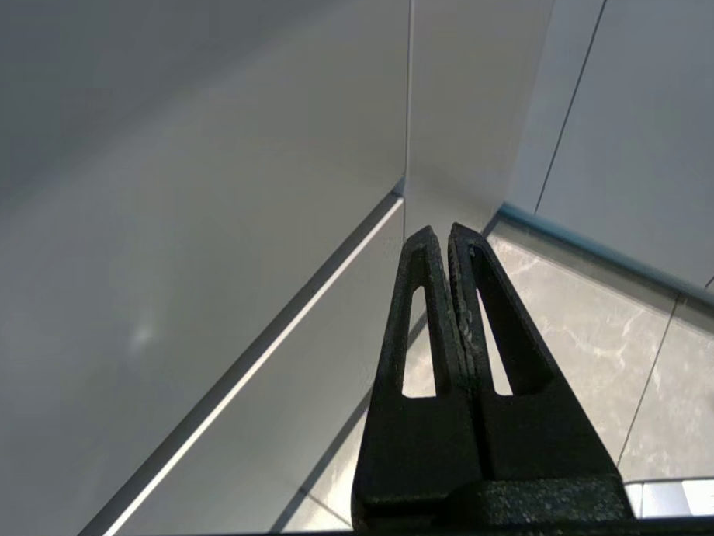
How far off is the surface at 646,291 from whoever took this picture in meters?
0.943 m
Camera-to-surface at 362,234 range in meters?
0.496 m
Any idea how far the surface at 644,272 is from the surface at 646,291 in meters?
0.040 m
